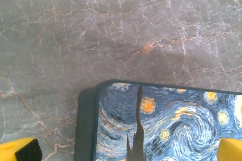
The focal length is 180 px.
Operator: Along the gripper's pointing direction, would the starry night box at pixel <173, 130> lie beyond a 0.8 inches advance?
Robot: yes
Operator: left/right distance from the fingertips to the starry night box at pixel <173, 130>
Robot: right 1.4 inches
